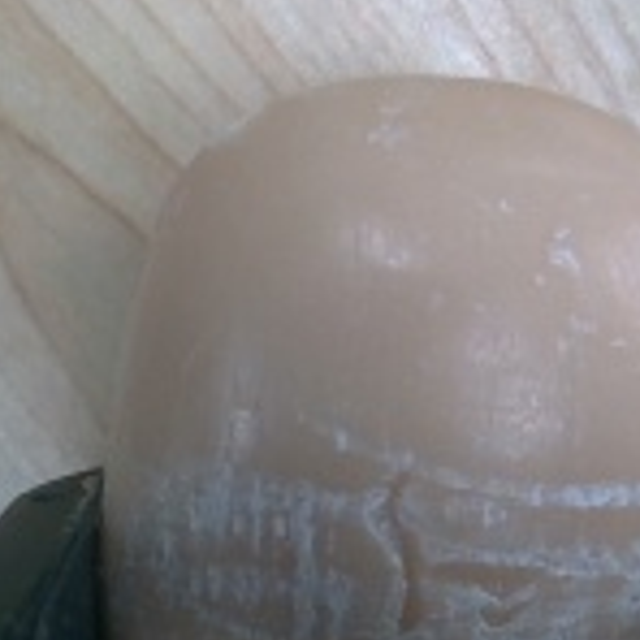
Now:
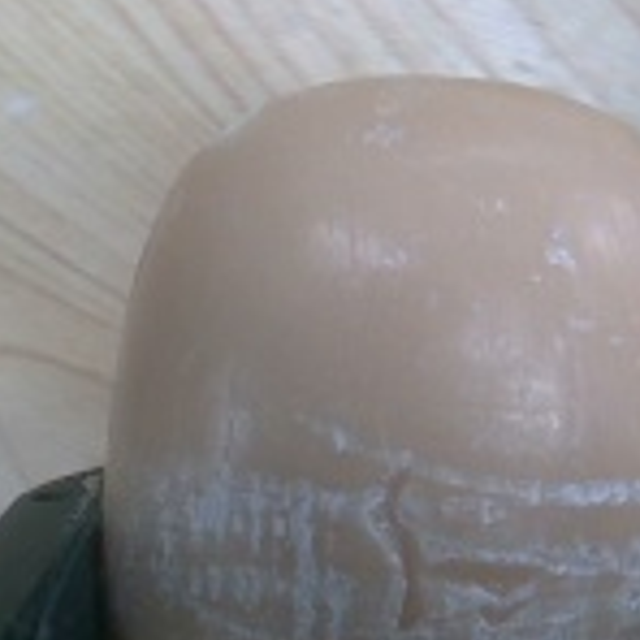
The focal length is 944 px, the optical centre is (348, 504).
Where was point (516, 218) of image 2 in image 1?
moved
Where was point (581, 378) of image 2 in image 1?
moved
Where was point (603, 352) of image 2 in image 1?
moved
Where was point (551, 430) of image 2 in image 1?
moved
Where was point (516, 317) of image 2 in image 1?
moved
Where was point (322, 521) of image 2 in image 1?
moved
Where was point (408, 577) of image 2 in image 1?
moved
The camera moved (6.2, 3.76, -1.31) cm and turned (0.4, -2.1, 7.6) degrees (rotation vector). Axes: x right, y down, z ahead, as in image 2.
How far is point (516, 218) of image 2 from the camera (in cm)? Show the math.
Match in image 1: it moved, so can't triangulate
Depth by eye ≈ 6.9 cm
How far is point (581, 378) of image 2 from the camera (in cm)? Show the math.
Match in image 1: it moved, so can't triangulate
Depth by eye ≈ 7.0 cm
